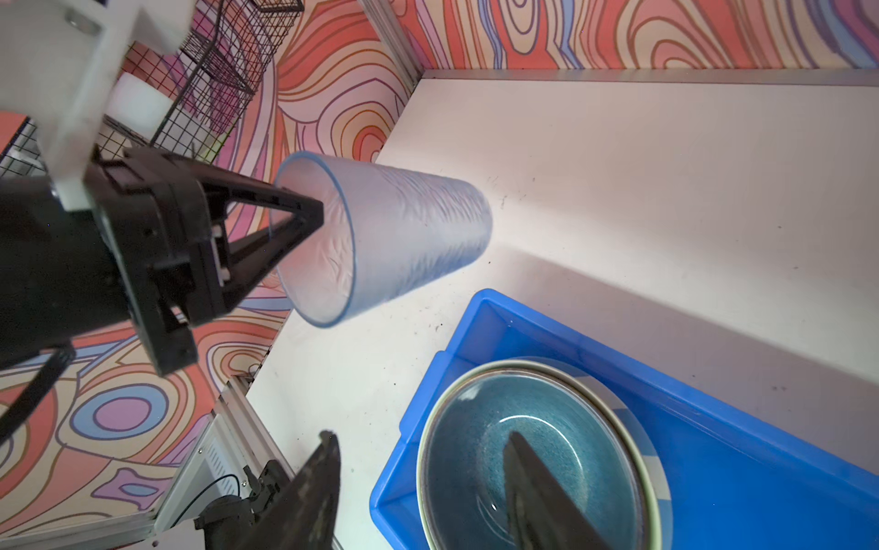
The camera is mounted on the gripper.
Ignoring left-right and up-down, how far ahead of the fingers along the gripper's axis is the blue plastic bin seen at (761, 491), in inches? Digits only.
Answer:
3.3
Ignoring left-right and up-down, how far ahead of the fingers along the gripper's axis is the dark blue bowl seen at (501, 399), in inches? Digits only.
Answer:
4.8
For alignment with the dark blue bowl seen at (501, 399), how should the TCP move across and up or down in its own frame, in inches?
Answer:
2.7 right and 4.5 down
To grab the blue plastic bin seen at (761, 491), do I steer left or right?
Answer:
right
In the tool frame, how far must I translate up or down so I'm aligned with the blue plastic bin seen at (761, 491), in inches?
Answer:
6.7 down
